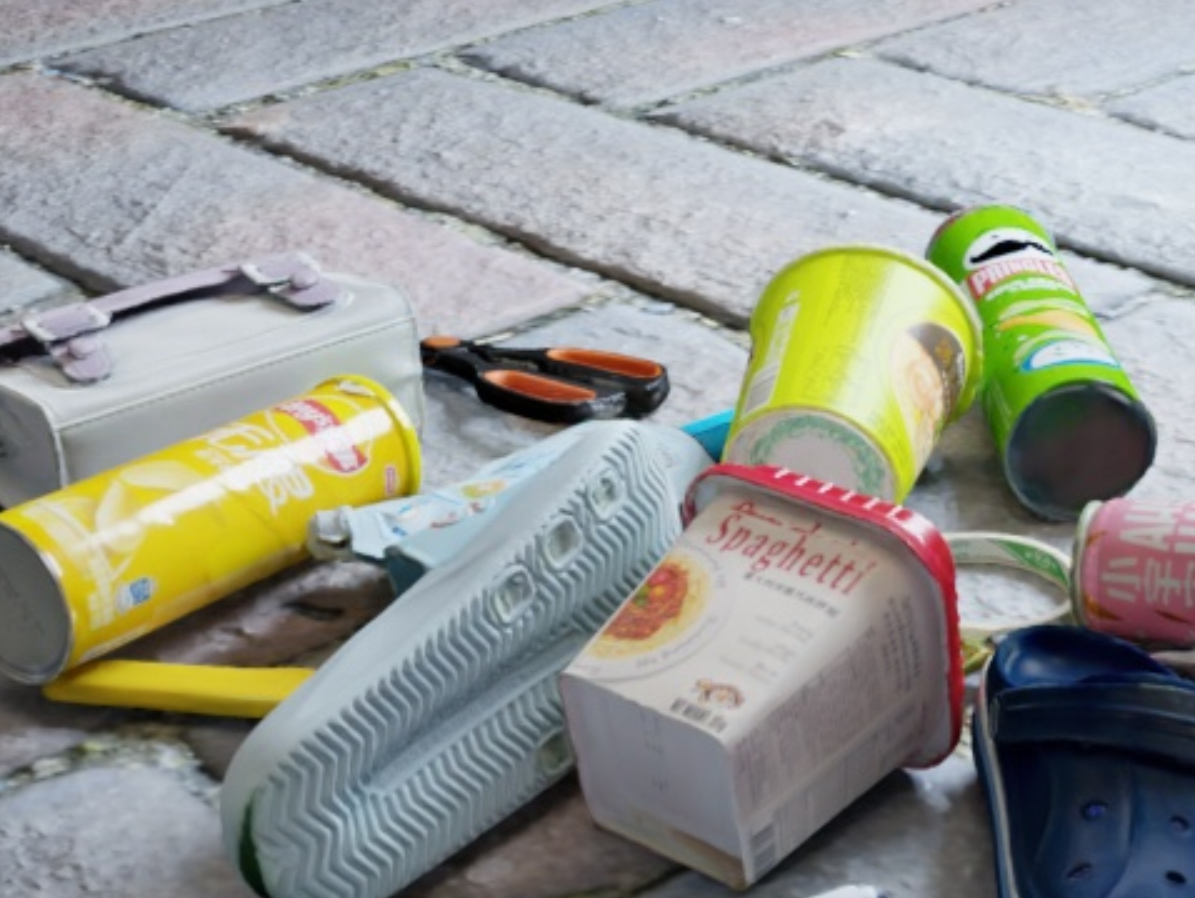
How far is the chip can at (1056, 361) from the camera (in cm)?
112.4
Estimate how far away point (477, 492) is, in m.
0.978
